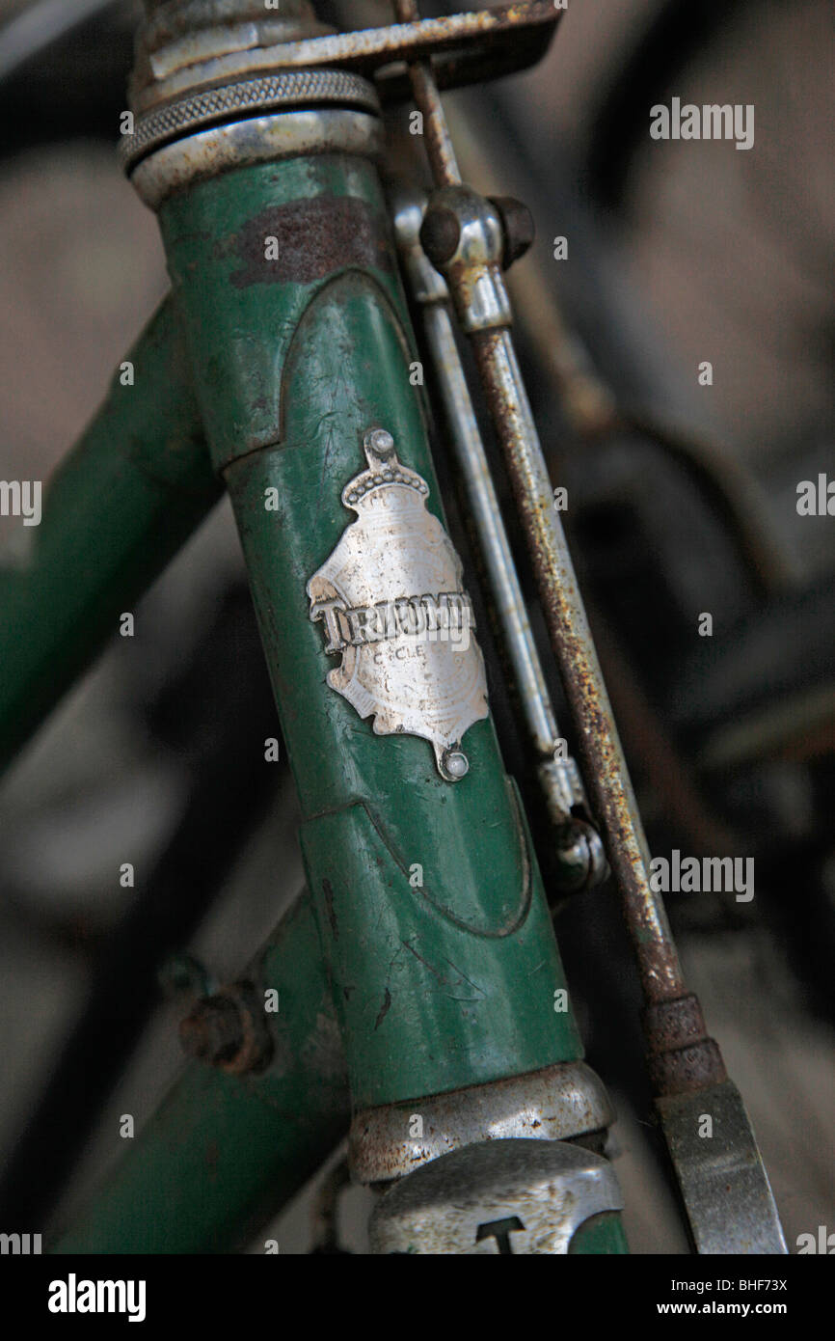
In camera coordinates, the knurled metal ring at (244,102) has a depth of 32.7 centimetres.
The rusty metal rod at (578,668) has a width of 0.6 centimetres.
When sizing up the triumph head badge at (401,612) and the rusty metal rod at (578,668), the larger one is the rusty metal rod.
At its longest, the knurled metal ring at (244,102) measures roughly 4.1 centimetres.
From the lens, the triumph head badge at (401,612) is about 32.5 centimetres away.
